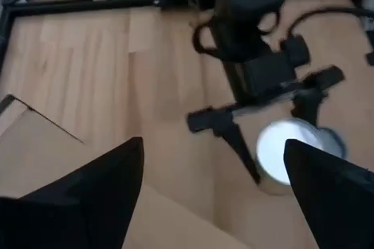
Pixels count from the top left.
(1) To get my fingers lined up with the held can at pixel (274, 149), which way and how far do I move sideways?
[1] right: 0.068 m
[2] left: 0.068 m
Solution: 1
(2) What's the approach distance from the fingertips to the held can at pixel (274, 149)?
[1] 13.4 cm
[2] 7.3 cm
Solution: 1
